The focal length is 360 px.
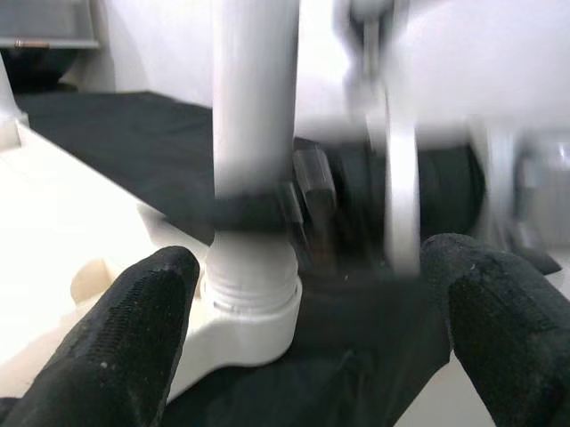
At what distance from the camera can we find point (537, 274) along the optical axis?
0.072m

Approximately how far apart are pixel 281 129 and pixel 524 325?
14.1cm

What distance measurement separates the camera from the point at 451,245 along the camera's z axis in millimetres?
89

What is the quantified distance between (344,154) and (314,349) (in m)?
0.161

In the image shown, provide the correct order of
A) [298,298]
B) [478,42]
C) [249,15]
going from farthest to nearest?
[478,42], [298,298], [249,15]

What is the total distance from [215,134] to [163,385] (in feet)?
0.486

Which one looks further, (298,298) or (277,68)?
(298,298)

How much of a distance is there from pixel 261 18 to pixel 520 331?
0.162 m

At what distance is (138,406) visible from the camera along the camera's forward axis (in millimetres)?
65

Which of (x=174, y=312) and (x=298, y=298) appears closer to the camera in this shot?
(x=174, y=312)

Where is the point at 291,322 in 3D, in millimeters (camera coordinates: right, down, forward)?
(1, 74, 247)

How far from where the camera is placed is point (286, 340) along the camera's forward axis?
0.248m

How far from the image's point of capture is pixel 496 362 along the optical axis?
70mm

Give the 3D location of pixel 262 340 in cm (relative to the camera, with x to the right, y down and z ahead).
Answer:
(-1.8, 8.2, 23.5)

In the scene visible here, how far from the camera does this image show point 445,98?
0.508m

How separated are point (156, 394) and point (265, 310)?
0.160 m

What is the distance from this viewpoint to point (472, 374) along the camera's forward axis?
78mm

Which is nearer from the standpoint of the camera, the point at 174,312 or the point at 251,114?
the point at 174,312

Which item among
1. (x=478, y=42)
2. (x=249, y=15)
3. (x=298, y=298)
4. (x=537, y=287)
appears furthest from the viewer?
(x=478, y=42)

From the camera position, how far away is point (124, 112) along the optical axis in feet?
2.879

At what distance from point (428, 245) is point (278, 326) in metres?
0.158

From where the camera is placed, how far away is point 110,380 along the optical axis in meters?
0.059

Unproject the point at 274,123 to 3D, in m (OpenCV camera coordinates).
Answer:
(-0.007, -0.046, 0.182)
